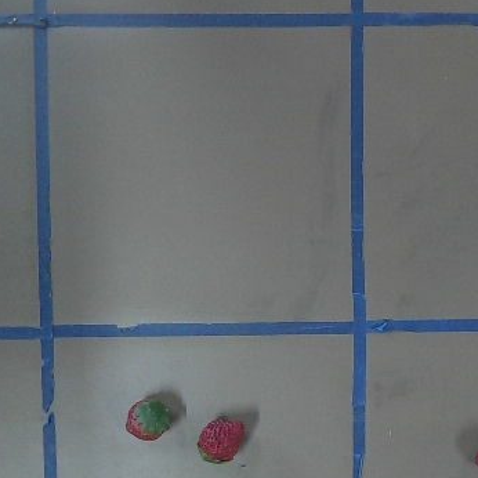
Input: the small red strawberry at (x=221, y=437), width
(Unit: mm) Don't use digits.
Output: thirty-one millimetres
